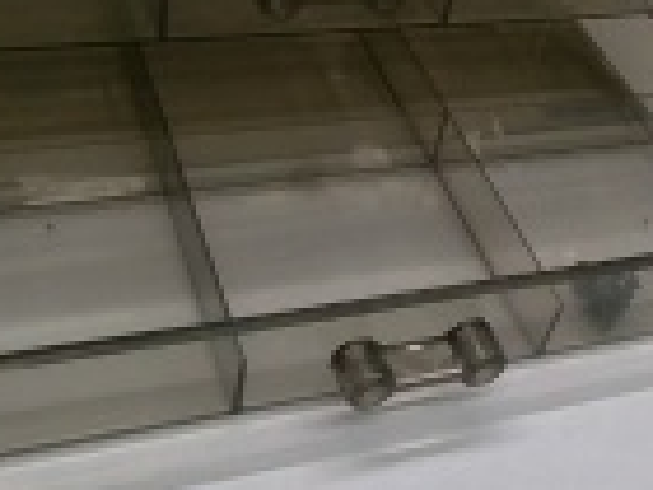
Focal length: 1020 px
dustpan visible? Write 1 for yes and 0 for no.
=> 0
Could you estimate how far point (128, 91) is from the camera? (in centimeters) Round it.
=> 28 centimetres
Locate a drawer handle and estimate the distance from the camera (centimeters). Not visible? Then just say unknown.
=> (408, 361), 21 centimetres
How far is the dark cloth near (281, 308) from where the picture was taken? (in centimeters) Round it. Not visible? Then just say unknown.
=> unknown
